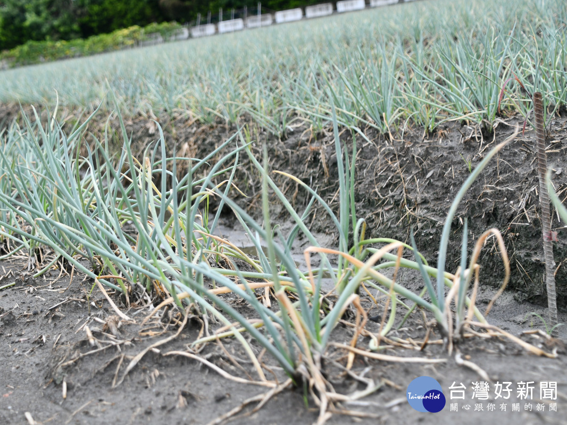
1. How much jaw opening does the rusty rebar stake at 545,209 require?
14 mm
